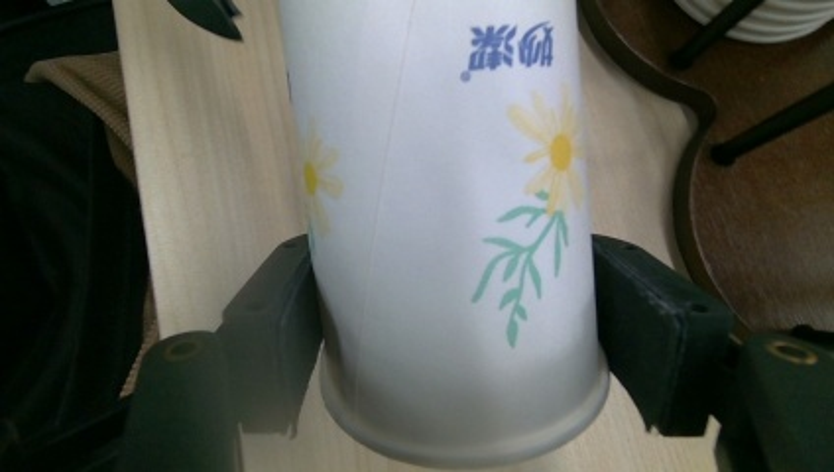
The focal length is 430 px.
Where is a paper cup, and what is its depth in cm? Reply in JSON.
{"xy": [435, 85], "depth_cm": 5.2}
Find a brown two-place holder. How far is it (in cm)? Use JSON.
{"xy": [754, 181], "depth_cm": 14.5}
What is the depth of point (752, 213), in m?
0.14
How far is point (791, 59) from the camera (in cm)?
15.3
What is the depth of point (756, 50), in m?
0.15
